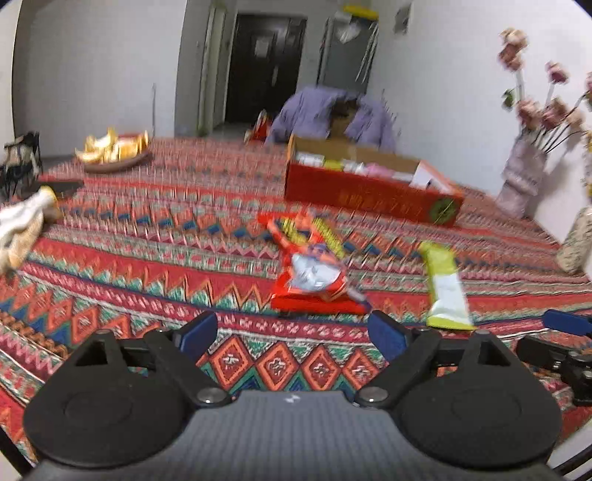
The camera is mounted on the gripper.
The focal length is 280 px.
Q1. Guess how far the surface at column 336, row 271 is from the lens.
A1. 26.3 centimeters

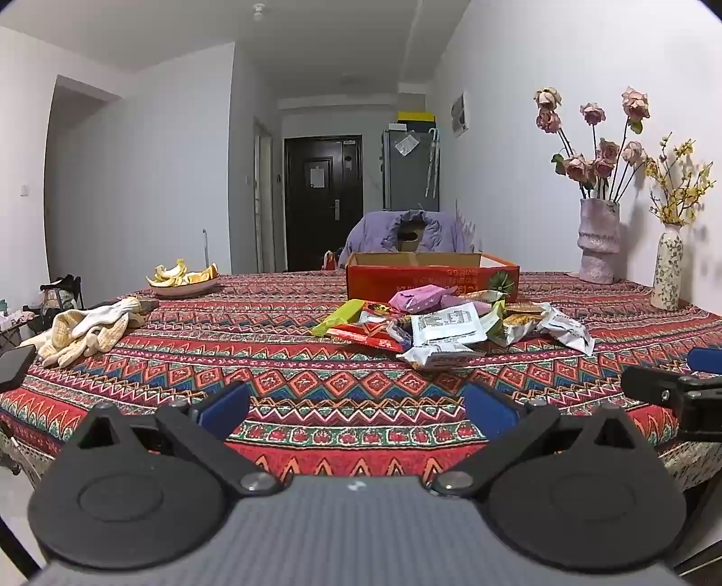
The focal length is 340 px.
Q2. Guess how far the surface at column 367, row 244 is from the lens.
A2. 154.1 centimeters

